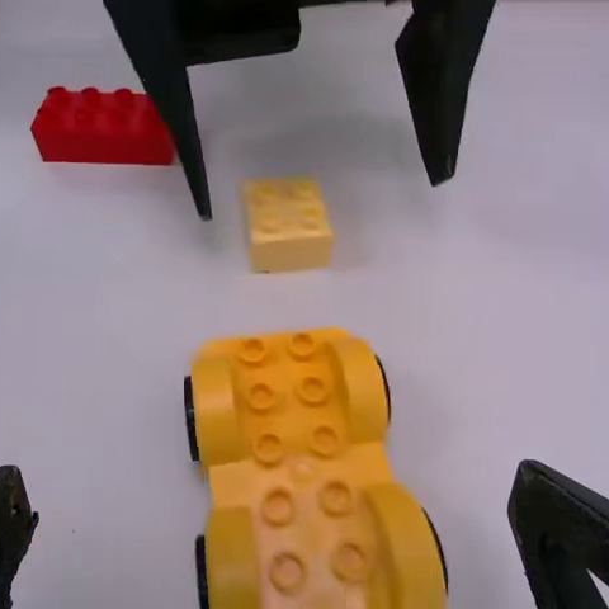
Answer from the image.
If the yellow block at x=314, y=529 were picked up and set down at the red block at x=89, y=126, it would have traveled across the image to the left.
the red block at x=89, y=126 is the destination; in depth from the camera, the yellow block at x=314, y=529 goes farther
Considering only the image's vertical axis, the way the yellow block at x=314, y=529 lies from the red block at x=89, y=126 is down.
